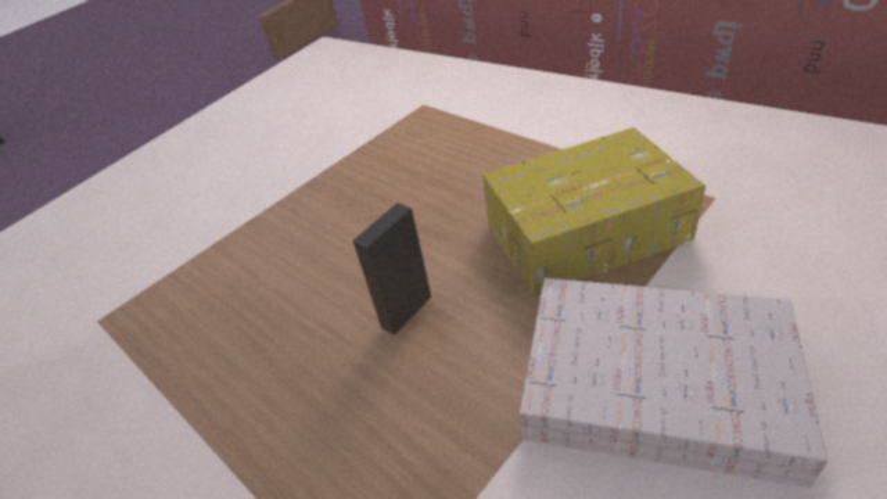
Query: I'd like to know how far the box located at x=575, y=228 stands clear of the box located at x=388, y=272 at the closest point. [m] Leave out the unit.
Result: 0.072
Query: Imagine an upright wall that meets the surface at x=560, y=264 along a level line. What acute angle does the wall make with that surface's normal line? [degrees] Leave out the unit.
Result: 90
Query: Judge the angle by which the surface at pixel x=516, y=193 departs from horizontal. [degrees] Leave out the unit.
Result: 0
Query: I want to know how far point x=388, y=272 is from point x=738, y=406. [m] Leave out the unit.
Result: 0.229
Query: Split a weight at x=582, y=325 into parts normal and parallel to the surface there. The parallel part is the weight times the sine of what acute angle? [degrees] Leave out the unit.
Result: 0
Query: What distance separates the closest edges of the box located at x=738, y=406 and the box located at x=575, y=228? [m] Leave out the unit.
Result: 0.011
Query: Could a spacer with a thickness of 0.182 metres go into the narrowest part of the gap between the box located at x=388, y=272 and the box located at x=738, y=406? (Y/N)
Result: N
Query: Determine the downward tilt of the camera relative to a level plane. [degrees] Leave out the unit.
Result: 42
